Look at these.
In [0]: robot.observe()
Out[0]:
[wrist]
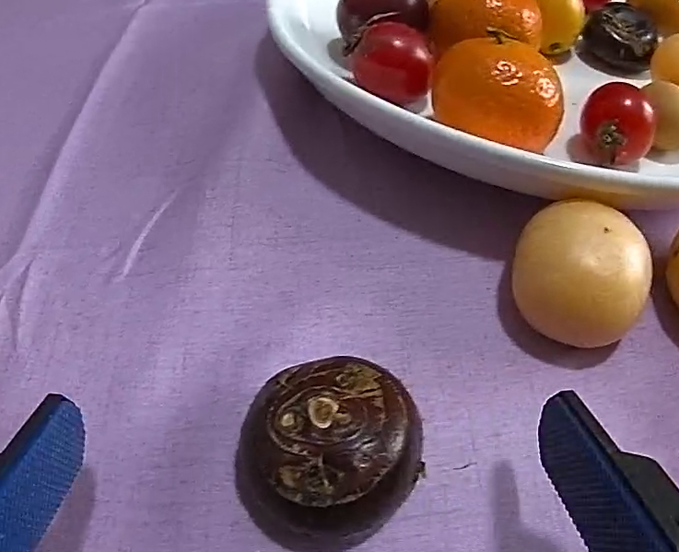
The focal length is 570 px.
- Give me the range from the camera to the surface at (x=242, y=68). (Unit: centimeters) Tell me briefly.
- Roughly 25.6 cm.
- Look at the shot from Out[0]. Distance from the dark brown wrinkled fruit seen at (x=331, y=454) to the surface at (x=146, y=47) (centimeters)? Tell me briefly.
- ~24.8 cm
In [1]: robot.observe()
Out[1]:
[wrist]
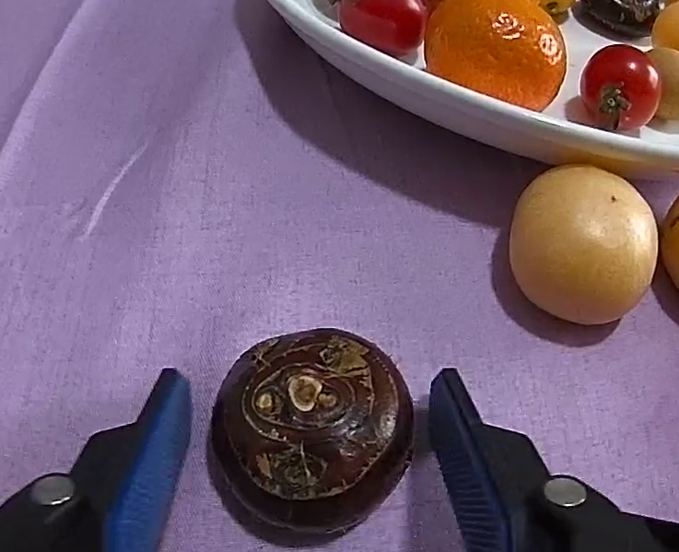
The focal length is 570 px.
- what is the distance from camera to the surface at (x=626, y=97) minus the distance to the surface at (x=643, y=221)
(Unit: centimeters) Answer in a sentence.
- It's 3.0 cm farther away.
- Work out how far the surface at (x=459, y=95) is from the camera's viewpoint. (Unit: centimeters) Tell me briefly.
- Approximately 14.3 cm.
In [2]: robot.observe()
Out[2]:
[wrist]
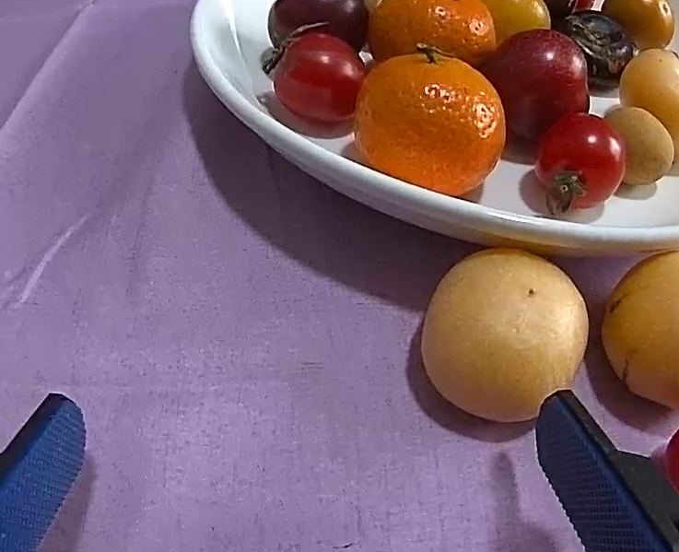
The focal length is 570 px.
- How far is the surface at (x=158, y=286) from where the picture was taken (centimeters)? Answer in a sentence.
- I'd estimate 16.5 cm.
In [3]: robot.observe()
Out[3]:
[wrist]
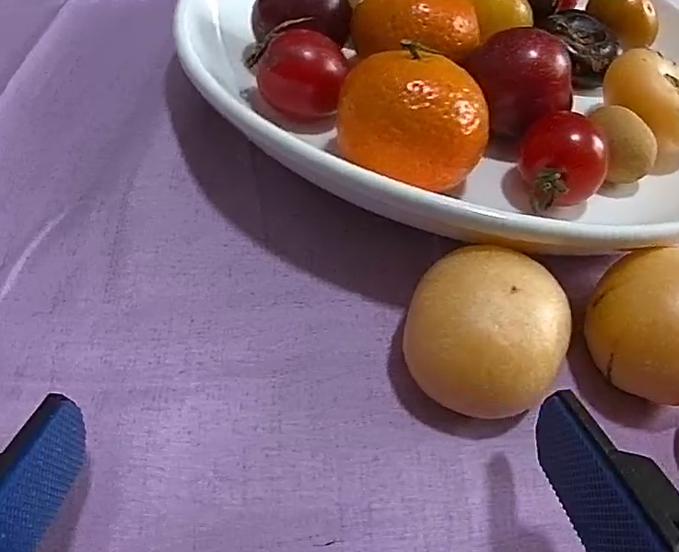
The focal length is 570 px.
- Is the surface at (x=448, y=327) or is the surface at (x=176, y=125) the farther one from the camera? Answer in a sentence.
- The surface at (x=176, y=125) is more distant.
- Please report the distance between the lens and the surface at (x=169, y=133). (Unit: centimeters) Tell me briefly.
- Roughly 20.6 cm from the viewpoint.
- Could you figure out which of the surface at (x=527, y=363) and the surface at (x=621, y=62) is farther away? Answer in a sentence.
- The surface at (x=621, y=62) lies farther out.
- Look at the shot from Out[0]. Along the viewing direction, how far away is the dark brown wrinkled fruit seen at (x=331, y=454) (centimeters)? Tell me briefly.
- Somewhere near 11.5 cm.
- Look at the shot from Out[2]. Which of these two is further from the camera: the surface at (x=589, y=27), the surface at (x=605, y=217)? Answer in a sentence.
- The surface at (x=589, y=27) is farther.
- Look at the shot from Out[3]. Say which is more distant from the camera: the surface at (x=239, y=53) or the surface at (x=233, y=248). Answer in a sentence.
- The surface at (x=239, y=53) lies farther out.
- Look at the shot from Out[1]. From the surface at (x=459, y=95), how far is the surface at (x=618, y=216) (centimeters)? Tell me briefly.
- Estimated: 5.2 cm.
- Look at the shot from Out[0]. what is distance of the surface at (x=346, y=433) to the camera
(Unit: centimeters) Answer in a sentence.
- I'd say 11.7 cm.
